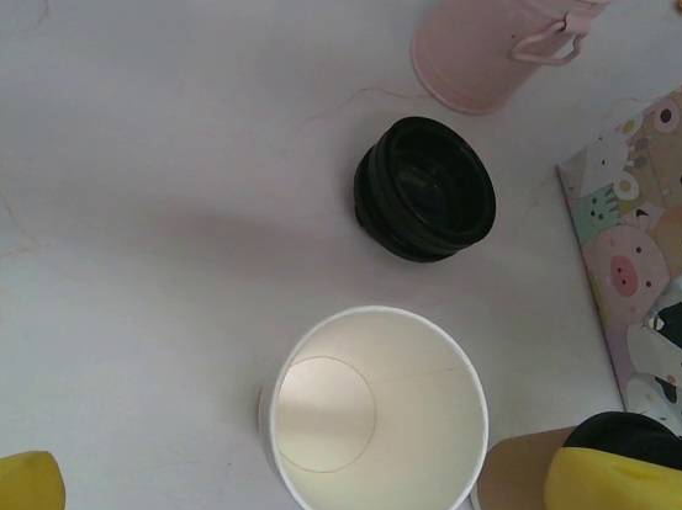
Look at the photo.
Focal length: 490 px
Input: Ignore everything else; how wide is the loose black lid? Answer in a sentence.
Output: The physical width of the loose black lid comes out to 0.086 metres.
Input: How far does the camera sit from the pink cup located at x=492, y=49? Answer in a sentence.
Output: The distance between the lens and the pink cup located at x=492, y=49 is 0.316 metres.
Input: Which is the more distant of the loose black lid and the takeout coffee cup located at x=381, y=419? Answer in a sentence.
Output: Between the loose black lid and the takeout coffee cup located at x=381, y=419, the object deeper in the scene is the loose black lid.
